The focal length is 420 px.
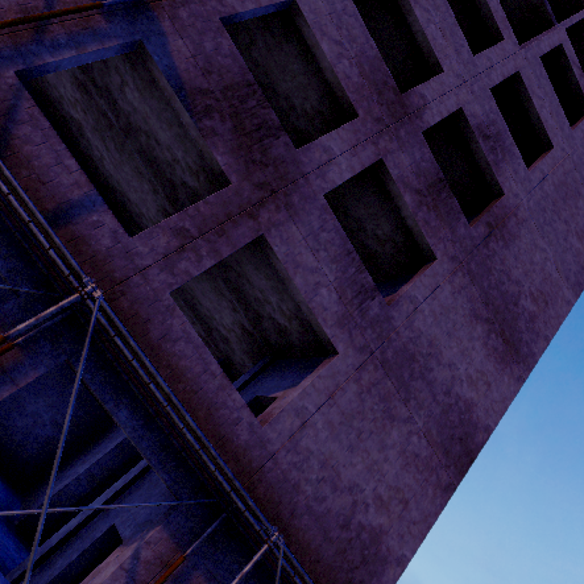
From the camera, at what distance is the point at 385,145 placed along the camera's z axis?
34.1 feet

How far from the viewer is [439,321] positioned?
10413 millimetres

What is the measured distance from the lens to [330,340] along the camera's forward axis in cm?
868

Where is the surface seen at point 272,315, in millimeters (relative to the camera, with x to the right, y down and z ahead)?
(-502, 637, 11011)

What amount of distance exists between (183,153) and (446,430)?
8909 millimetres

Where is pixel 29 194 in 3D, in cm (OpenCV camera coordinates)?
(-387, -143, 638)

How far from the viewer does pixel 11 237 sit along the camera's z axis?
20.3ft

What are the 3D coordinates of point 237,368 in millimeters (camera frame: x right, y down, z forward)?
(-1935, 2788, 15237)

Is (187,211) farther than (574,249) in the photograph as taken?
No

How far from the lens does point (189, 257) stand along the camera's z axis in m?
7.45

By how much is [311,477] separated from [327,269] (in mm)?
4149

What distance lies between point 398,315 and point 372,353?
4.02ft

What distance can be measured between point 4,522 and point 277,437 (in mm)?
9038

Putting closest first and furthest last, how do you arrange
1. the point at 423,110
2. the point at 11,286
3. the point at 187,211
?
the point at 11,286, the point at 187,211, the point at 423,110

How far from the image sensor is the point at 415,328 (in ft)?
32.7

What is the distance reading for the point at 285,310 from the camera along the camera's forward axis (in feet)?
34.0

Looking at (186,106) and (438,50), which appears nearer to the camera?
(186,106)

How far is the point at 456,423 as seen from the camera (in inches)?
400

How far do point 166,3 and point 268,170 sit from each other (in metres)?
3.49

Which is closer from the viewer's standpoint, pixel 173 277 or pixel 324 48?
pixel 173 277

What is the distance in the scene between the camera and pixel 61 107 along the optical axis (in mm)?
13405

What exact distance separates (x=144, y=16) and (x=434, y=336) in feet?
29.4

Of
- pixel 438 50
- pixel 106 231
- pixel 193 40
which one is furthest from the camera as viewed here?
pixel 438 50
